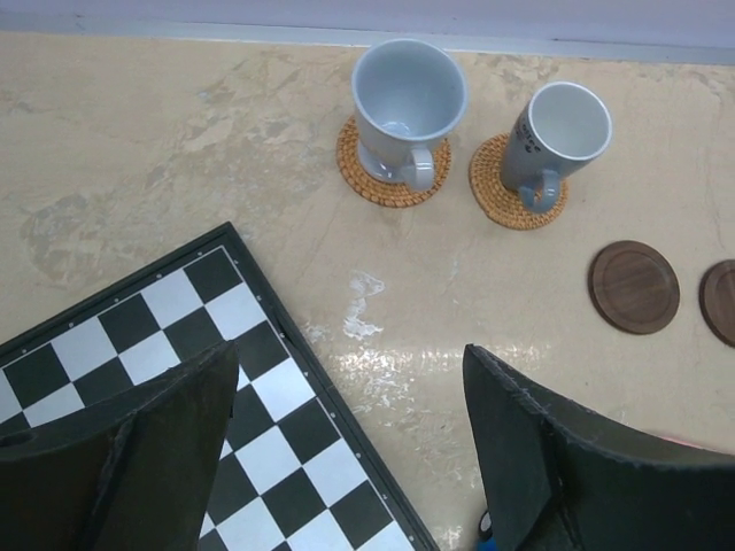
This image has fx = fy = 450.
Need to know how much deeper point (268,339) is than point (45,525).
29 centimeters.
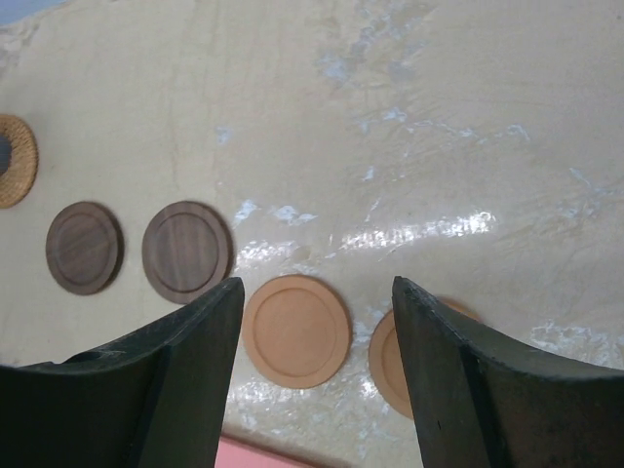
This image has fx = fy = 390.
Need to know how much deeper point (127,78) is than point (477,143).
9 centimeters.
